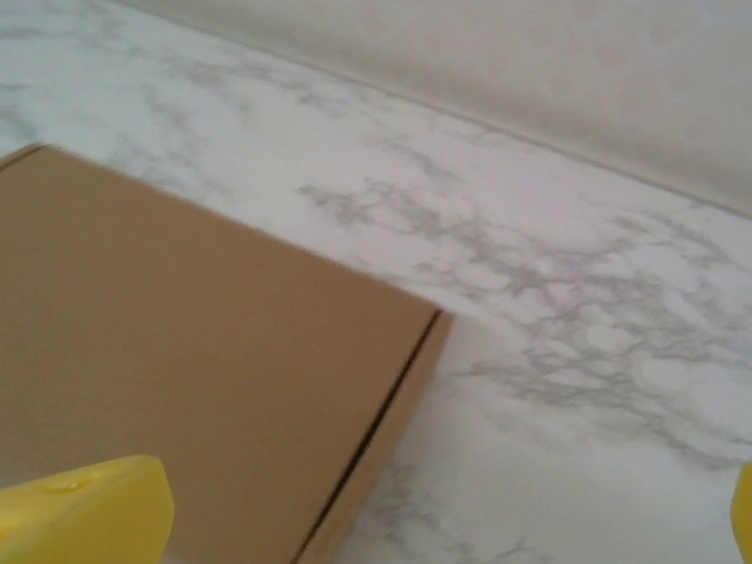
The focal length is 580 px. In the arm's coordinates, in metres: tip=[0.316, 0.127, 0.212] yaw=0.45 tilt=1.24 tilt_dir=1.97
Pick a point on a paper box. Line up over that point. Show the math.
Paper box: at (172, 392)
Going straight down, the gripper lands: below the image
Offset right in the image ≈ -0.106 m
Offset up in the image ≈ 0.101 m
Image right, in the arm's axes = (cos(yaw), sin(yaw)) = (cos(0.45), sin(0.45)) = (0.900, 0.435)
Image up, in the arm's axes = (-sin(yaw), cos(yaw)) = (-0.435, 0.900)
Move = offset right × image right + offset up × image up = -0.106 × (0.900, 0.435) + 0.101 × (-0.435, 0.900) = (-0.139, 0.045) m
Target = tip + move = (0.316, 0.127) + (-0.139, 0.045) = (0.177, 0.172) m
Distance to move = √((-0.139)² + 0.045²) = 0.146 m
Lined up before moving (within 0.02 m)? 0.146 ≥ 0.02, so no
